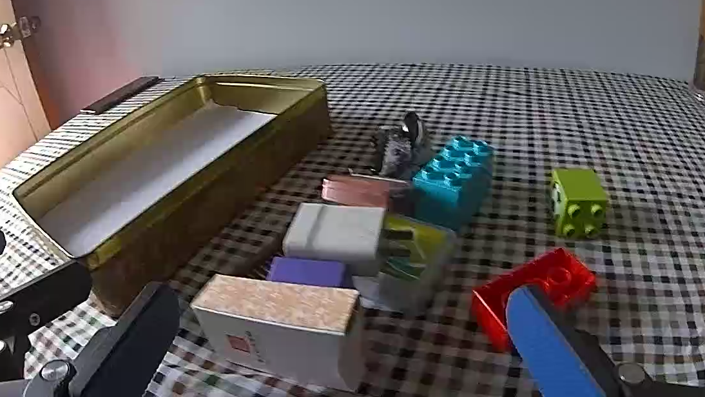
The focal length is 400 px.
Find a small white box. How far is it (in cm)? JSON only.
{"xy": [303, 334], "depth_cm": 14.3}
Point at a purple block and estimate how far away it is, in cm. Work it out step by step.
Location: (289, 270)
Opposite edges: (269, 268), (349, 275)
Size in pixels = √((349 - 269)² + (275 - 268)²) = 80 px
Real size ≈ 3.8 cm
Distance = focal length · real size / size in pixels = 400 · 3.8 / 80 = 19.0 cm
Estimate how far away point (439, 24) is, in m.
0.541
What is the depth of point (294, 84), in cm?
42.1
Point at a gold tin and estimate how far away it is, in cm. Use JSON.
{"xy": [164, 235], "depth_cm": 23.1}
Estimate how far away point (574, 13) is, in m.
0.461
